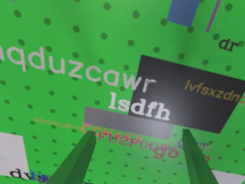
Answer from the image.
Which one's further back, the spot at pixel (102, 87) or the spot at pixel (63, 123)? The spot at pixel (63, 123)
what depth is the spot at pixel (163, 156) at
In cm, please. 18.2 centimetres
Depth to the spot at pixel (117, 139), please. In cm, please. 17.9 centimetres
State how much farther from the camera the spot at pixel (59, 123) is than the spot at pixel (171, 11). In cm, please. 6.6 centimetres
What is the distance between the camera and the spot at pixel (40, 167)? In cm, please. 21.8 centimetres
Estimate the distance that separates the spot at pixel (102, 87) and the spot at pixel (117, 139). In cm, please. 6.0 centimetres
